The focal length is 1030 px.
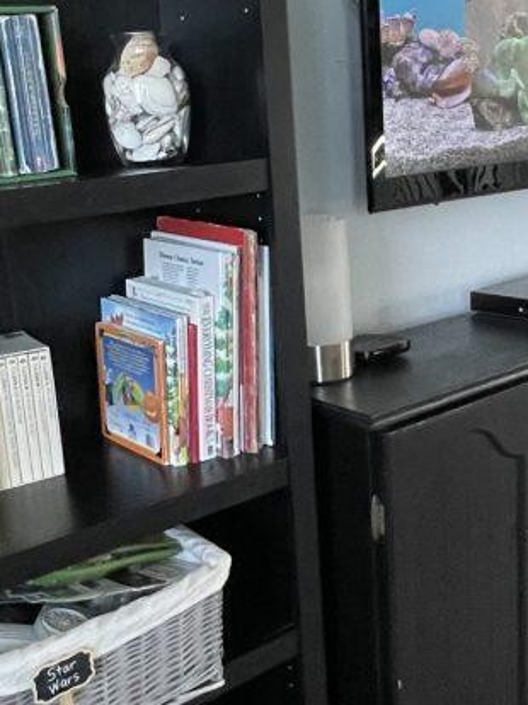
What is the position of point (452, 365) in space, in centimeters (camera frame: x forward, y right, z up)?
(168, 31, -2)

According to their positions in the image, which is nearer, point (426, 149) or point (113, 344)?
point (113, 344)

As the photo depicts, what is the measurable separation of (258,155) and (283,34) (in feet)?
0.53

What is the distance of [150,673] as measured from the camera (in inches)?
54.0

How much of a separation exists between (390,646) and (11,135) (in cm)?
90

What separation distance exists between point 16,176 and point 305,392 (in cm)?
49

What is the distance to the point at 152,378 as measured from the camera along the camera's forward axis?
1447 mm

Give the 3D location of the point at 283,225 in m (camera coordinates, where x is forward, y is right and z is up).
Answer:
(1.40, 0.03, 0.17)

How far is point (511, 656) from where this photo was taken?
172cm

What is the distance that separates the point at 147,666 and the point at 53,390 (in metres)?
0.38

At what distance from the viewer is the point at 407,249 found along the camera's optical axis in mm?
1993

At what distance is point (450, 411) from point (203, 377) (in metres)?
0.38

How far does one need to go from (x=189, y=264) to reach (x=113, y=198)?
23 centimetres

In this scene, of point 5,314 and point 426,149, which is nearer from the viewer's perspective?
point 5,314

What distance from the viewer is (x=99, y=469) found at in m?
1.47

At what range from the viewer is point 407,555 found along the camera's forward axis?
1528mm

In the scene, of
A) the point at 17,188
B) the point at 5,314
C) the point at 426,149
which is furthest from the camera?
the point at 426,149

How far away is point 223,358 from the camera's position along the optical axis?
1.43m

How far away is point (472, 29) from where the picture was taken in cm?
188

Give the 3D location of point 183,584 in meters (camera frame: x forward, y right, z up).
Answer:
(1.36, -0.10, -0.30)

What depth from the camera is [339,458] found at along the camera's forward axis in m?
1.52

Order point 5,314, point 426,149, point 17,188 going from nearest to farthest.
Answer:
point 17,188
point 5,314
point 426,149
